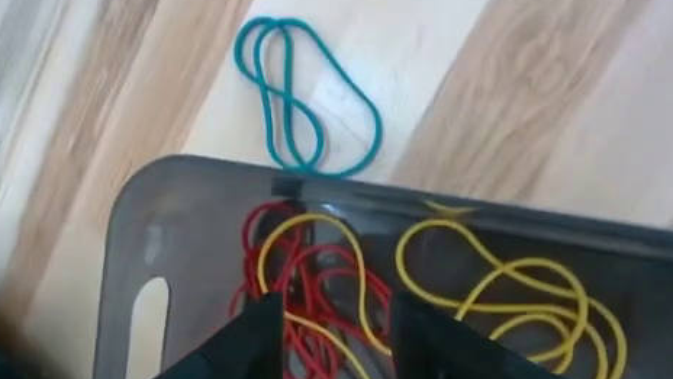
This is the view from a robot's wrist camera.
the bin at column 144, row 280 sideways distance from gripper: left 8.5 cm
tool tip to the bin at column 144, row 280 along axis: 10.9 cm
